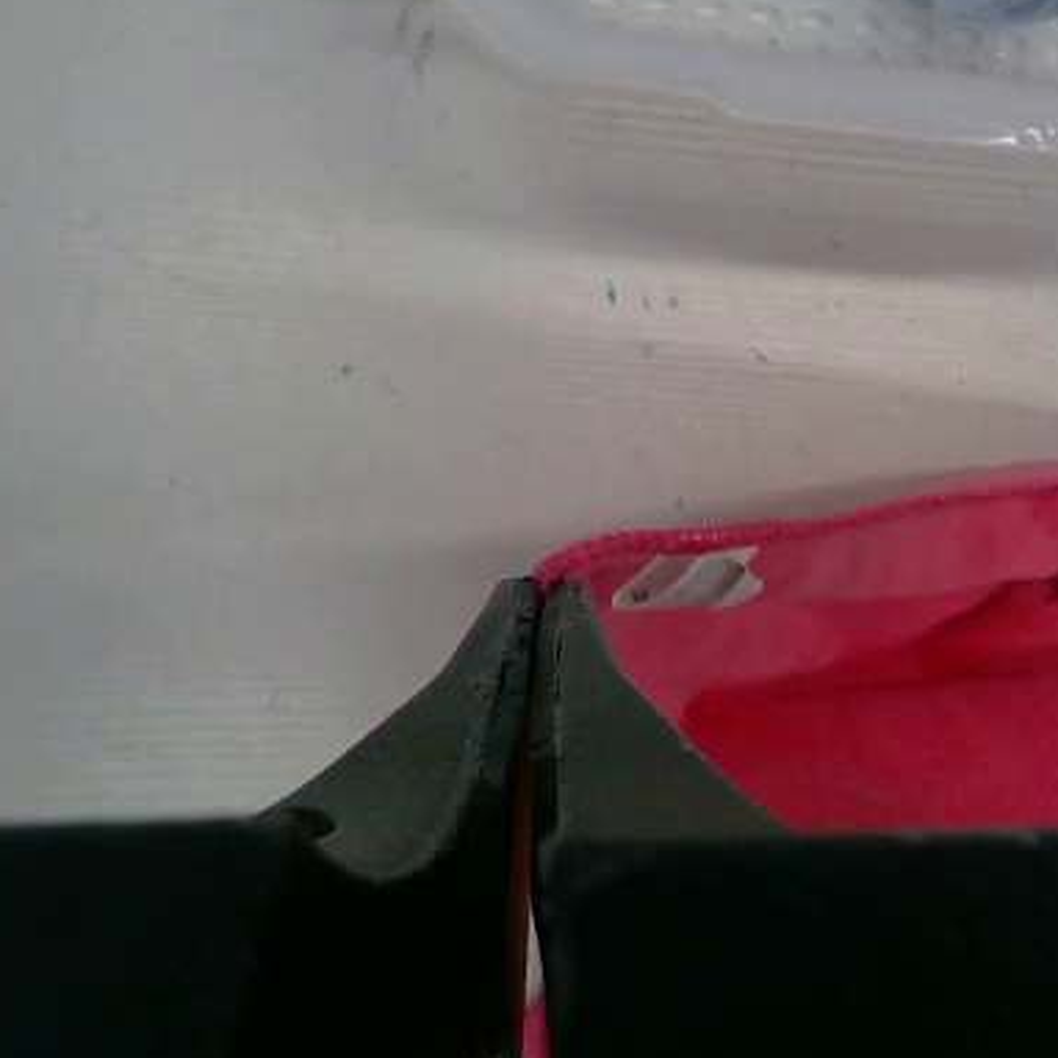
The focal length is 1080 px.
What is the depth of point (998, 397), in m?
0.330
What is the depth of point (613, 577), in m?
0.300
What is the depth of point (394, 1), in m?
0.302
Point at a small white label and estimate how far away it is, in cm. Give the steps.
Location: (679, 580)
Edges: (620, 590), (758, 576)
Size in the image = sqrt((758 - 620)^2 + (590 - 576)^2) = 139 px
Actual size: about 3.8 cm
Distance from the camera = focal length * actual size / size in the image = 1080 * 3.8 / 139 = 29.5 cm
